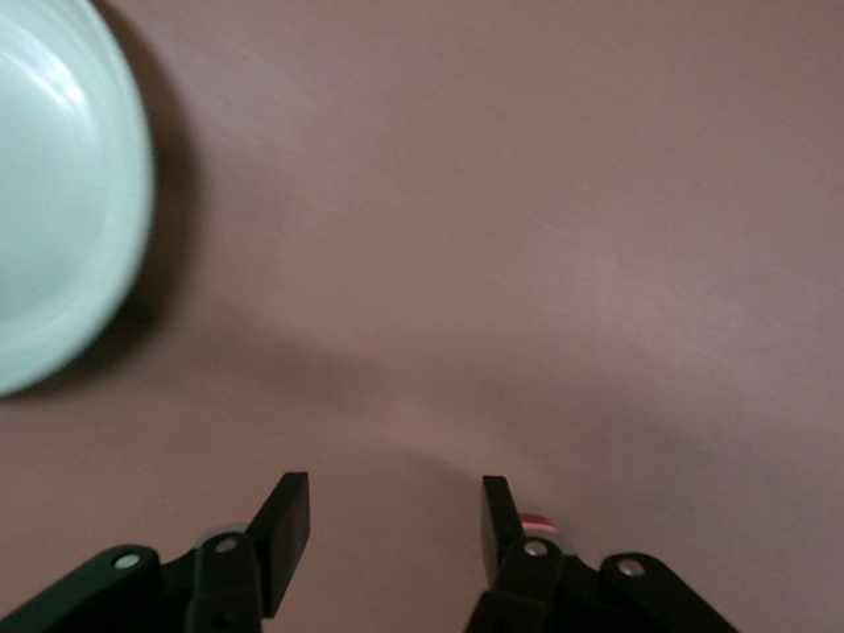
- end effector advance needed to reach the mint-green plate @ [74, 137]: 6.7 cm
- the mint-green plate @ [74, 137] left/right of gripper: left
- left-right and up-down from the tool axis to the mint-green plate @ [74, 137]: 14.2 cm to the left, 13.7 cm up
